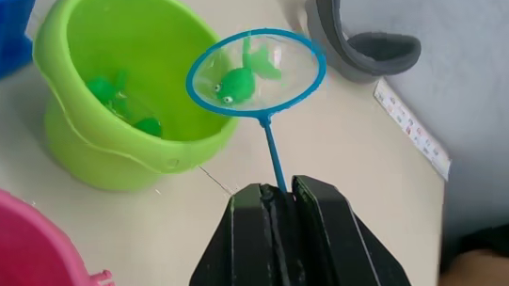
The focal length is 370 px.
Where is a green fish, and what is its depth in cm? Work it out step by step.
Pixel: (235, 89)
Edge pixels: (214, 89), (268, 54)
Size in the image = √((268 - 214)² + (89 - 54)²) = 64 px
Real size ≈ 3.6 cm
Depth = focal length × real size / size in the image = 370 × 3.6 / 64 = 20.8 cm
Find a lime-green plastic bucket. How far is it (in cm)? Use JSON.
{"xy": [164, 33], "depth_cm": 25.1}
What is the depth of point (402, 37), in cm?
54.8
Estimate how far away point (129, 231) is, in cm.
26.8
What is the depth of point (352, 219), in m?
0.070
